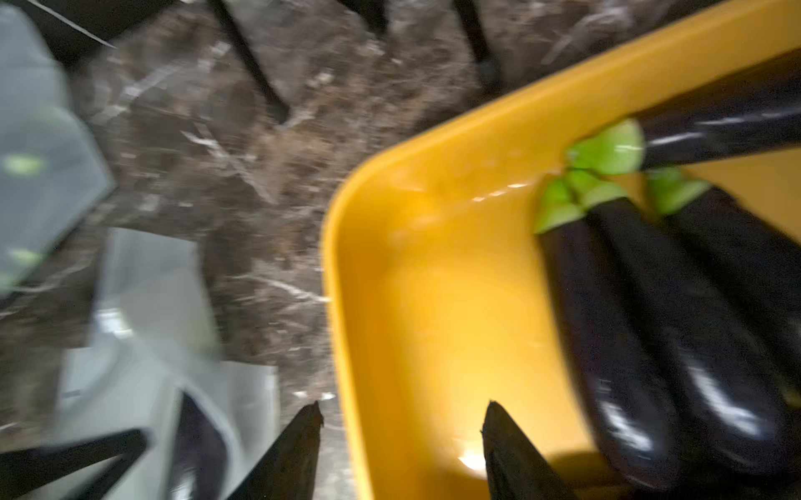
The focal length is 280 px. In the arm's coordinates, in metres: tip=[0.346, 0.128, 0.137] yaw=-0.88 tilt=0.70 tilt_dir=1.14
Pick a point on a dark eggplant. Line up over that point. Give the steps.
Dark eggplant: at (696, 127)
Spot straight below the gripper: (452, 356)
Gap right in the picture ≈ 0.133 m
Gap up in the picture ≈ 0.121 m
Picture right, in the arm's axes = (cos(yaw), sin(yaw)) = (cos(-0.88), sin(-0.88)) = (0.637, -0.771)
Picture up, in the arm's axes = (-sin(yaw), cos(yaw)) = (0.771, 0.637)
Move = gap right * picture right + gap up * picture up = 0.133 * (0.637, -0.771) + 0.121 * (0.771, 0.637) = (0.178, -0.025) m
New position = tip + move = (0.346, 0.128) + (0.178, -0.025) = (0.524, 0.103) m
Distance to move = sqrt(0.178^2 + (-0.025)^2) = 0.180 m
Lined up already (within 0.02 m)? 0.180 >= 0.02, so no
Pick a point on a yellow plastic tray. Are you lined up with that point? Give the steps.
Yellow plastic tray: at (443, 332)
Spot straight below the gripper: (452, 356)
Gap right in the picture ≈ -0.006 m
Gap up in the picture ≈ 0.016 m
Picture right, in the arm's axes = (cos(yaw), sin(yaw)) = (cos(-0.88), sin(-0.88)) = (0.637, -0.771)
Picture up, in the arm's axes = (-sin(yaw), cos(yaw)) = (0.771, 0.637)
Move = gap right * picture right + gap up * picture up = -0.006 * (0.637, -0.771) + 0.016 * (0.771, 0.637) = (0.009, 0.015) m
New position = tip + move = (0.346, 0.128) + (0.009, 0.015) = (0.355, 0.143) m
Distance to move = sqrt(0.009^2 + 0.015^2) = 0.017 m
Lined up (within 0.02 m)? 0.017 < 0.02, so yes
